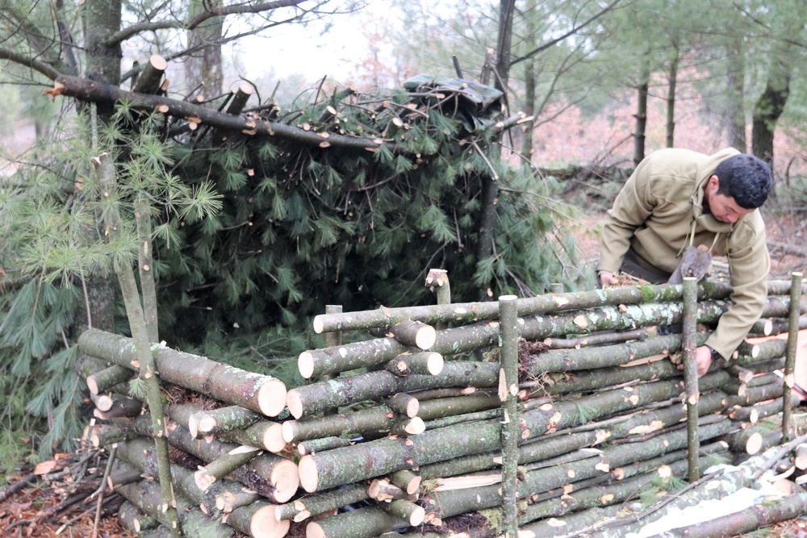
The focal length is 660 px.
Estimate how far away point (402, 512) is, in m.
2.799
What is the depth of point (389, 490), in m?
2.826
